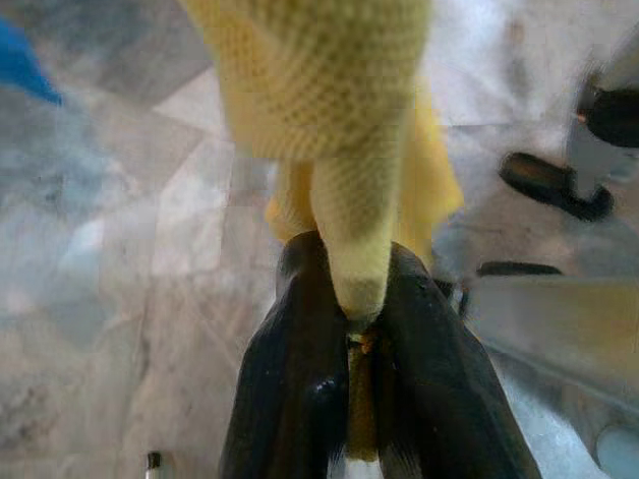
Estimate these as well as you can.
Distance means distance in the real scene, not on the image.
The estimated distance from the point at (88, 186) to the point at (89, 246) is 0.134 m.
The point at (3, 139) and the point at (353, 377) differ in depth, and the closer of them is the point at (353, 377).
From the lens, the point at (88, 186) is about 0.896 m away.
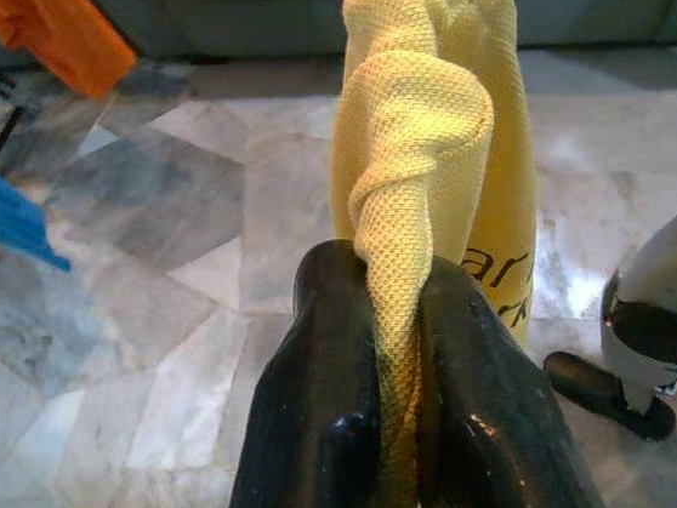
The estimated distance from the point at (140, 424) to the point at (218, 244) is 0.367 m.
The point at (218, 244) and the point at (212, 109) differ in depth, and the closer of them is the point at (218, 244).
From the lens, the point at (140, 424) is about 0.867 m away.
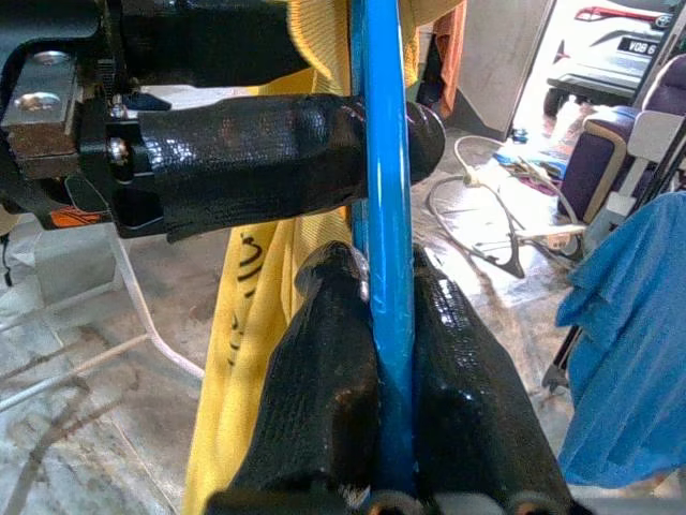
The estimated distance from the point at (59, 319) to the point at (353, 353) is 1.366 m.
The point at (500, 384) and the point at (351, 142) differ in depth, and the closer of them is the point at (500, 384).
From the lens, the point at (353, 353) is about 0.062 m away.
